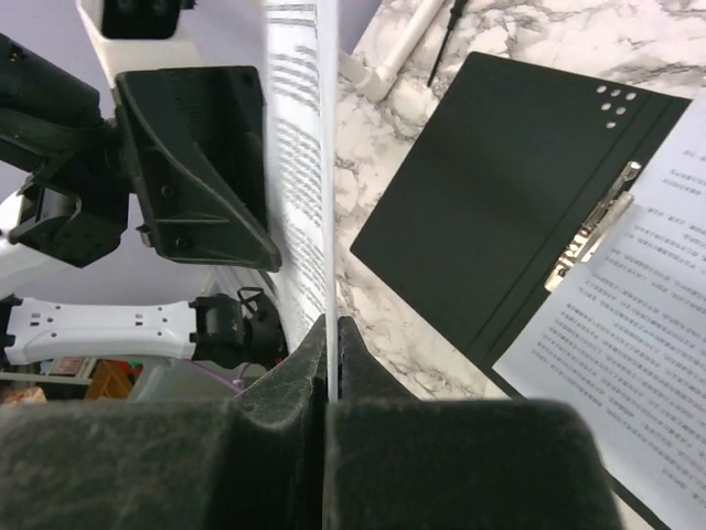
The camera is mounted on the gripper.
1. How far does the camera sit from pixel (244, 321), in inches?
24.0 in
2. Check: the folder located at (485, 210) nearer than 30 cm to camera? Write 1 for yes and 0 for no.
0
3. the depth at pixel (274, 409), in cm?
7.2 cm
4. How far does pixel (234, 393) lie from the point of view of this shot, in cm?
72.0 cm
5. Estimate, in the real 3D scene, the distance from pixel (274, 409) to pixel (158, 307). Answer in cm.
53.4 cm
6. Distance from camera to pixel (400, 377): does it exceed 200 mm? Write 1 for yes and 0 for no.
1
